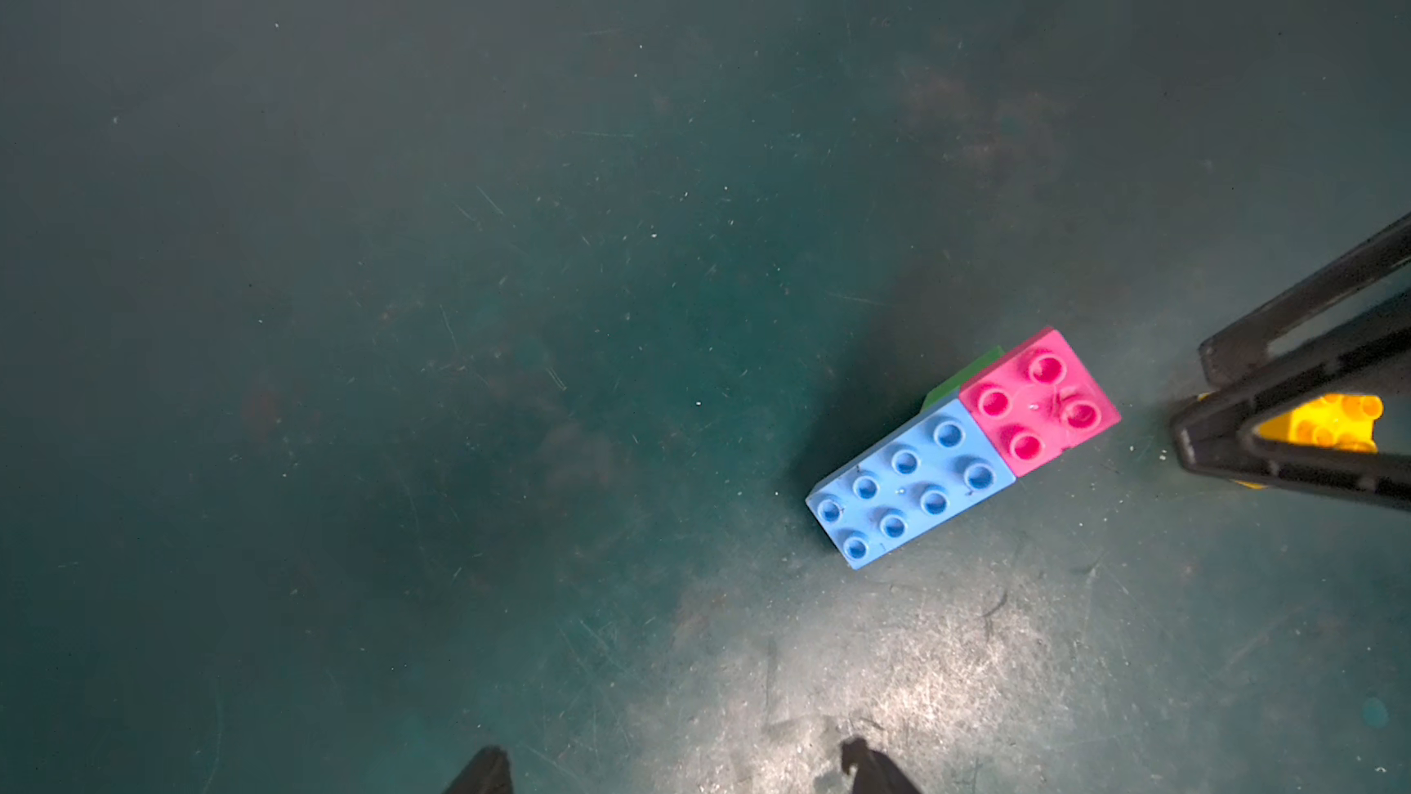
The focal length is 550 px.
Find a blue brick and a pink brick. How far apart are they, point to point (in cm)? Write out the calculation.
Blue brick: at (934, 466), depth ≈ 17.2 cm
Pink brick: at (1038, 401), depth ≈ 16.0 cm
Offset across the image ≈ 3.0 cm
Depth offset = 17.2 − 16.0 = 1.2 cm
Total distance = √(offset across the image² + depth offset²) = √(3.0² + 1.2²) = 3.2 cm
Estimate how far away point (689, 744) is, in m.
0.211
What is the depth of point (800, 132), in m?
0.240
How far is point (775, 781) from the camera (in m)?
0.211
